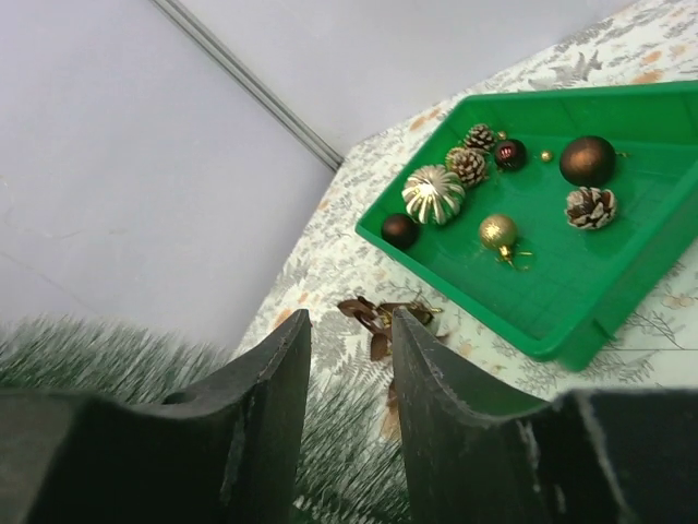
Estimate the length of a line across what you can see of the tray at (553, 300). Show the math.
Actual size ≈ 24.3 cm
Opposite edges: (463, 307), (645, 85)
Apparent size = √((645 - 463)² + (307 - 85)²) = 287 px
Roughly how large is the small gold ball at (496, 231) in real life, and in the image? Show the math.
Actual size ≈ 3.7 cm
Opposite edges: (479, 231), (517, 231)
Apparent size = 517 - 479 = 38 px
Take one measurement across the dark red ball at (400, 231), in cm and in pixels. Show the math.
Actual size ≈ 4.8 cm
Opposite edges: (387, 218), (412, 243)
Apparent size = √((412 - 387)² + (243 - 218)²) = 35 px
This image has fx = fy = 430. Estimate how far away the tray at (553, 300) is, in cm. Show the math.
Distance from the camera = focal length · actual size / apparent size = 430 · 24.3 / 287 = 36.4 cm
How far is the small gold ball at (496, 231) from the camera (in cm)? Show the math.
Distance from the camera = focal length · actual size / apparent size = 430 · 3.7 / 38 = 41.9 cm
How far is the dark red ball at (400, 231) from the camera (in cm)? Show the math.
Distance from the camera = focal length · actual size / apparent size = 430 · 4.8 / 35 = 59.0 cm
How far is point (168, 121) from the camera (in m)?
0.851
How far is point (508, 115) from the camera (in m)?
0.531
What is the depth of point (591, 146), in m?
0.385
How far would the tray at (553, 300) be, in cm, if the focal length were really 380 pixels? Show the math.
Distance from the camera = focal length · actual size / apparent size = 380 · 24.3 / 287 = 32.2 cm
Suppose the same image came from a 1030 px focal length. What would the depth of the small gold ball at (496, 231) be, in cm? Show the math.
Distance from the camera = focal length · actual size / apparent size = 1030 · 3.7 / 38 = 100.3 cm
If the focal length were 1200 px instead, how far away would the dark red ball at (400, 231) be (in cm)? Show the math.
Distance from the camera = focal length · actual size / apparent size = 1200 · 4.8 / 35 = 164.6 cm
